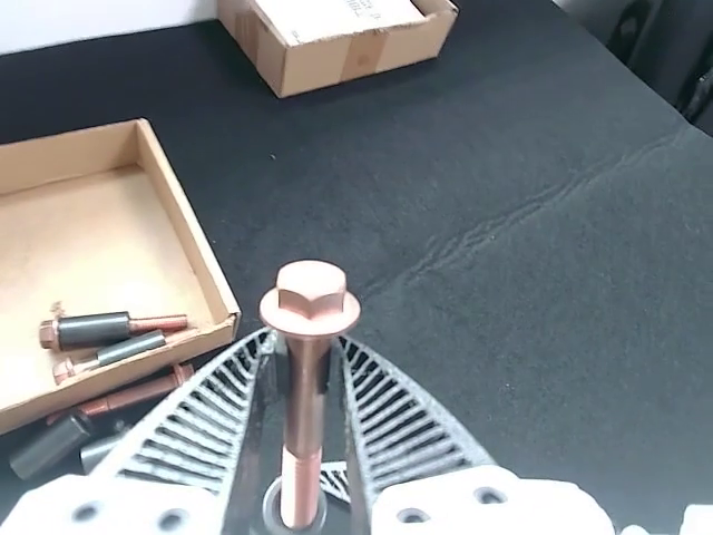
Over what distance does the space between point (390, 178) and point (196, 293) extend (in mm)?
221

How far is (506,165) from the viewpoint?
548 mm

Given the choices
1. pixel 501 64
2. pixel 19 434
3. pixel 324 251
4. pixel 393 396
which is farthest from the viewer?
pixel 501 64

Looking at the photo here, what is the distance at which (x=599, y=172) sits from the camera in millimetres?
571

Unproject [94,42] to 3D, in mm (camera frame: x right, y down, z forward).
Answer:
(-288, -241, 552)

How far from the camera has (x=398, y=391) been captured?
0.104 meters

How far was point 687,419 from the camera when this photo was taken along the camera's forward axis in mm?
385

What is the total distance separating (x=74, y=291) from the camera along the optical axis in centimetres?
36.4

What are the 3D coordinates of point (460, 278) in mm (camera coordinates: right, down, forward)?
(88, 12, 432)

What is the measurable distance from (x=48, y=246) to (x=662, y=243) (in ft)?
1.827

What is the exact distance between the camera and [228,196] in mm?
439

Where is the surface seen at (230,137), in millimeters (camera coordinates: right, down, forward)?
(-124, -123, 492)

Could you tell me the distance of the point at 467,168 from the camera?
1.742 feet

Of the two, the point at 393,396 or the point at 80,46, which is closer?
the point at 393,396

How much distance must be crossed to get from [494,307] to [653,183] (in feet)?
0.991

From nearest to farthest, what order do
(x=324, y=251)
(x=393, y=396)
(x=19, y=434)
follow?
1. (x=393, y=396)
2. (x=19, y=434)
3. (x=324, y=251)

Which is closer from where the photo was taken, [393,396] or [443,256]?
[393,396]

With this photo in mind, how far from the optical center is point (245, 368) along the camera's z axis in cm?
11.3

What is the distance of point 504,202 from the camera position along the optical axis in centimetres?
50.8

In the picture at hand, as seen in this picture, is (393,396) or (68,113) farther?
(68,113)

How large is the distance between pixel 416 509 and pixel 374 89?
57.3cm

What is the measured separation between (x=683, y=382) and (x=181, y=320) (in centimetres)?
39.4

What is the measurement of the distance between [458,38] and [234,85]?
1.146 feet
